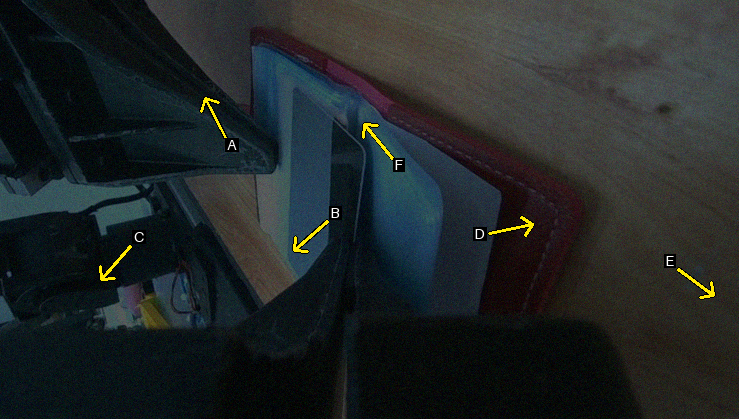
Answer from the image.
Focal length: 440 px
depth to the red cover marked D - 97 mm
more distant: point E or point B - Point B
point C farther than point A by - 210 mm
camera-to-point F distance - 130 mm
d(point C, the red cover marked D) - 399 mm
